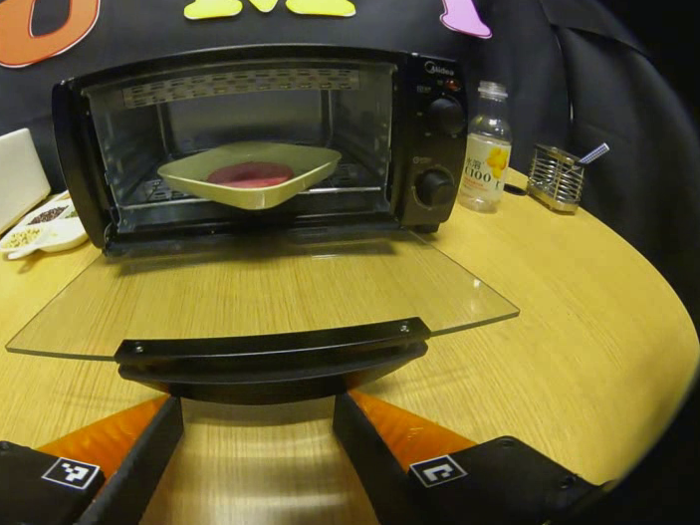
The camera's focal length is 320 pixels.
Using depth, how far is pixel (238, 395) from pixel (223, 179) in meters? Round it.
About 0.20 m
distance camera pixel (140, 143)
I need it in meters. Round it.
About 0.24 m
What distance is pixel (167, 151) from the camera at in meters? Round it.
About 0.33 m
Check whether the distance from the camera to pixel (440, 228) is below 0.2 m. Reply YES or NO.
NO
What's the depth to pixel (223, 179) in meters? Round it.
About 0.24 m
